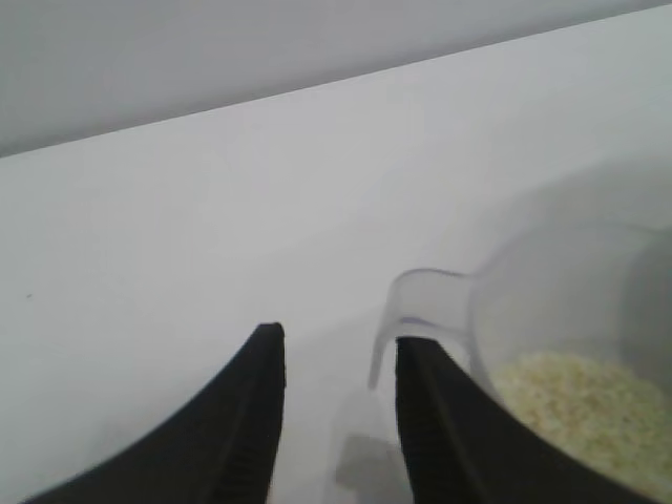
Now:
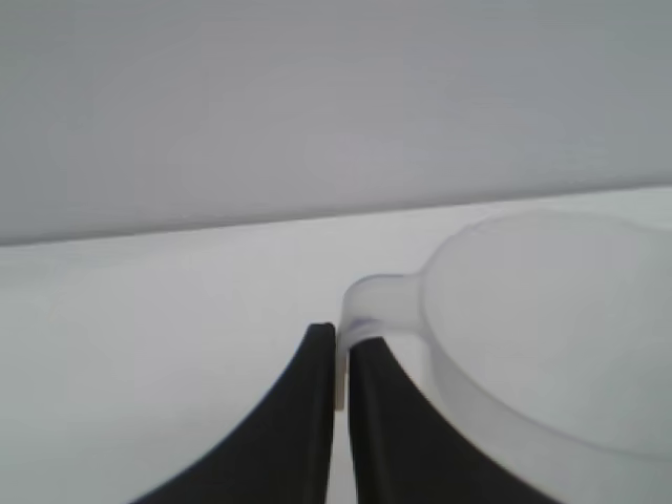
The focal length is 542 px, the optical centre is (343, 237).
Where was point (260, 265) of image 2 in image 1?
[9, 198]
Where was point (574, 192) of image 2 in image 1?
[382, 66]
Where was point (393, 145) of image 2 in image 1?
[166, 22]
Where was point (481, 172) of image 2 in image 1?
[281, 51]
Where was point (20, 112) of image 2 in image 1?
out of view
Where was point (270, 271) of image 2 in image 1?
[26, 204]
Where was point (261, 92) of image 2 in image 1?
out of view
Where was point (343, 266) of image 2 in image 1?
[132, 179]
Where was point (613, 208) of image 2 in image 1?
[424, 74]
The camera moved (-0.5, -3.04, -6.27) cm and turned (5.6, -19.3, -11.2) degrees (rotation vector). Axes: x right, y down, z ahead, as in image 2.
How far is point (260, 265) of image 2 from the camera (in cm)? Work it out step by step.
Match in image 1: (9, 198)
Lens distortion: small
Without the rotation = (9, 198) rotated by (-5.6, 19.3, 11.2) degrees = (232, 214)
Parallax in y = 214 - 265 = -51 px
Pixels from centre = 214 - 237 = -23 px
Depth = (focal length * move down - pixels from centre * move ahead) / parallax = (542 * (-3.04) - (-23) * (-6.27)) / (-51) = (-1647.68 - 144.21) / (-51) = -1791.89 / (-51) = 35.1 cm
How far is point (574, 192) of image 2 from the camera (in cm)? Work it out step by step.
Match in image 1: (382, 66)
Lens distortion: small
Without the rotation = (382, 66) rotated by (-5.6, 19.3, 11.2) degrees = (604, 140)
Parallax in y = 140 - 192 = -52 px
Pixels from centre = 140 - 237 = -97 px
Depth = (focal length * move down - pixels from centre * move ahead) / parallax = (542 * (-3.04) - (-97) * (-6.27)) / (-52) = (-1647.68 - 608.19) / (-52) = -2255.87 / (-52) = 43.4 cm
